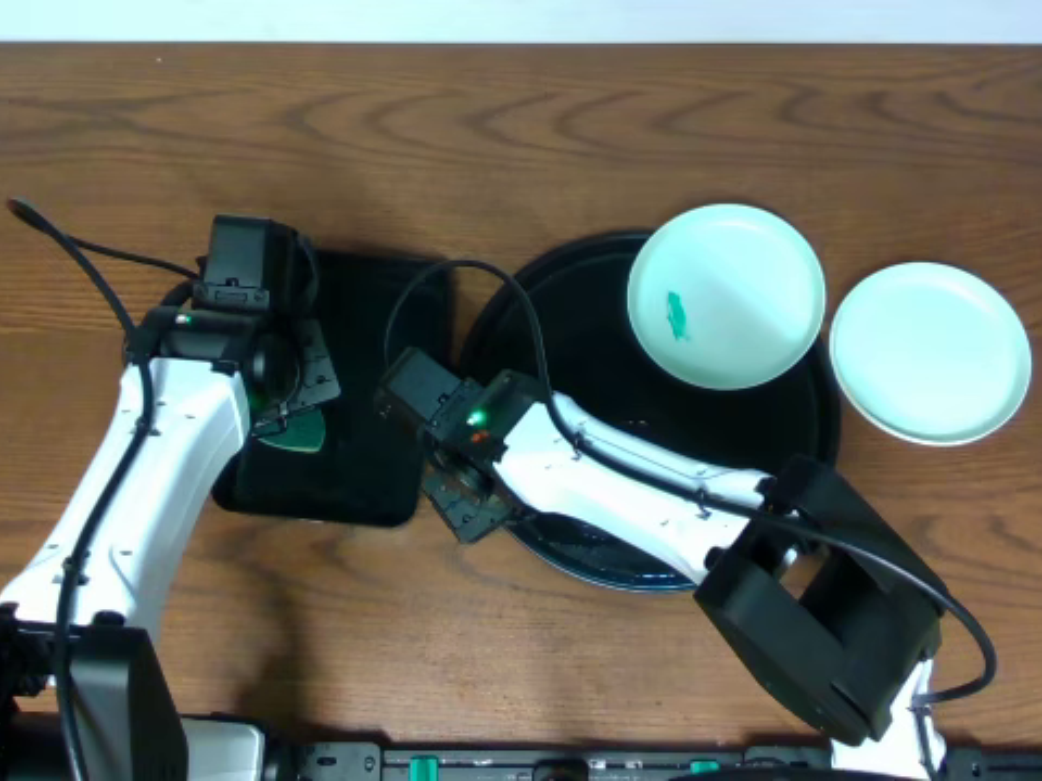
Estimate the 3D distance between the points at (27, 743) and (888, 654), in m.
0.409
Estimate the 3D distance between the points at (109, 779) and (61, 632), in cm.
6.6
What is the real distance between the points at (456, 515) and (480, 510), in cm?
2.0
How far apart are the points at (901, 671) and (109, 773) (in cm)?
37.6
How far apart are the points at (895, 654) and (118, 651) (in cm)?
36.4
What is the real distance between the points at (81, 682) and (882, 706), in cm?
37.6
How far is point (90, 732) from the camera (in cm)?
41.7
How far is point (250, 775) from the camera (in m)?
0.666
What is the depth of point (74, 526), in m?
0.471
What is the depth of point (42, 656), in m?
0.446
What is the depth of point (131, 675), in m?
0.413
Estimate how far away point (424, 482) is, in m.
0.811
